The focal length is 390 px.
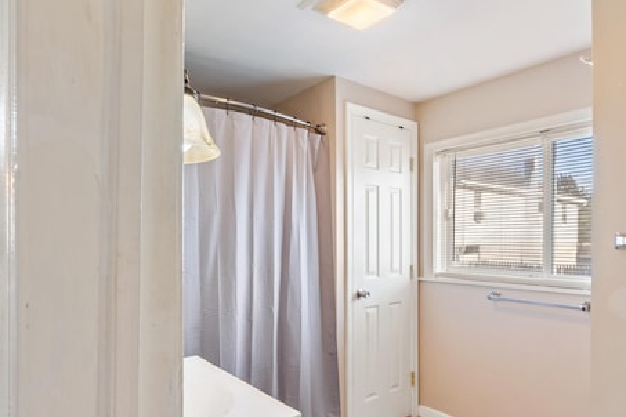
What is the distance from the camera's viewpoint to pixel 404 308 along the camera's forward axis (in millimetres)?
2820

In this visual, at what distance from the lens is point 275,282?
2231mm

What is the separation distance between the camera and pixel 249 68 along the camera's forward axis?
7.66 feet

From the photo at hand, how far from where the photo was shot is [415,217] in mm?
2947

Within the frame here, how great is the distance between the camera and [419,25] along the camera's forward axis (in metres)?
1.99

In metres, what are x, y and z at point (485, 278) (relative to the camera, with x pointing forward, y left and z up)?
(2.64, -1.11, -0.46)

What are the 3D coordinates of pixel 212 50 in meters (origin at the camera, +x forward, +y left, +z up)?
(2.11, 0.55, 0.84)

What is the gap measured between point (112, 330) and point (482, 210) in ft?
8.90

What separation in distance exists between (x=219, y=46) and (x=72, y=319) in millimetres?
2014

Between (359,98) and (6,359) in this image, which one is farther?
(359,98)

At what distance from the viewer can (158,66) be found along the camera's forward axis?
0.38 meters

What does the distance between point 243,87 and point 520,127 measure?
1723mm

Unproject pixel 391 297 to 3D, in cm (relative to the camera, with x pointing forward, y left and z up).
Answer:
(273, -53, -63)

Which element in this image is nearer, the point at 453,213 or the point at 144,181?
the point at 144,181

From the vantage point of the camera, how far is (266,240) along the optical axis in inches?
87.5

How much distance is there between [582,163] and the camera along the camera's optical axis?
2344 millimetres

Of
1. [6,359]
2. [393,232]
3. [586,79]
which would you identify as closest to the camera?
[6,359]

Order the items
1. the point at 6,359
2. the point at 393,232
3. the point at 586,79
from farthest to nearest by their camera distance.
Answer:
the point at 393,232 > the point at 586,79 > the point at 6,359

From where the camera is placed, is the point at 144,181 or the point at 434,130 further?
the point at 434,130

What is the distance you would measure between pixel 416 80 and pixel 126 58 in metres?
2.51

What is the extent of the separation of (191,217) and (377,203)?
1304 millimetres

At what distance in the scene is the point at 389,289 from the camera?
2718mm

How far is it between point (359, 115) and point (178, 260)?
238 cm
